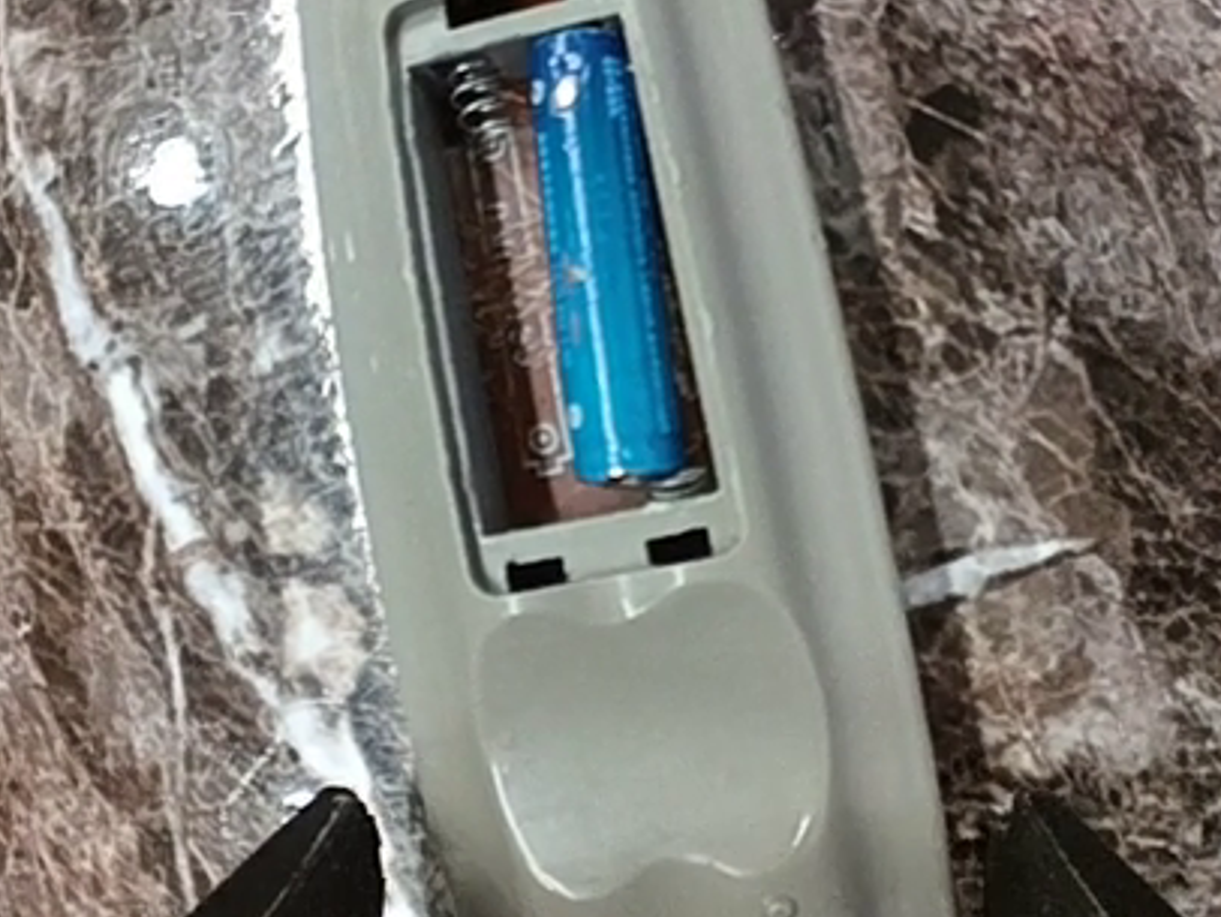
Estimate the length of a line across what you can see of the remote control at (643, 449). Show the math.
Real size ≈ 4.6 cm
Opposite edges: (365, 505), (857, 407)
Size in the image = √((857 − 365)² + (505 − 407)²) = 502 px
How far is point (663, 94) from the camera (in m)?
0.092
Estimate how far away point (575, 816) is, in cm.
8.3
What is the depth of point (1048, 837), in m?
0.082
